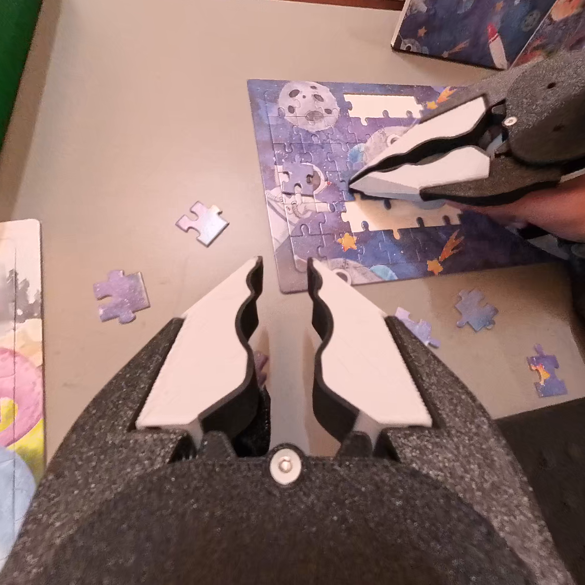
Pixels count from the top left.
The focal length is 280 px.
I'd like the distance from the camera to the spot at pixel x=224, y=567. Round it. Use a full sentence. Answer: The camera sees the spot at pixel x=224, y=567 at a depth of 4 cm.
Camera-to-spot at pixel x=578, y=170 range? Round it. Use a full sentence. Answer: The spot at pixel x=578, y=170 lies at roughly 16 cm from the camera.
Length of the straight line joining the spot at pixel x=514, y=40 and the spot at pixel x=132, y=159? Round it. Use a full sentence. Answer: The direct distance between the spot at pixel x=514, y=40 and the spot at pixel x=132, y=159 works out to 42 cm.
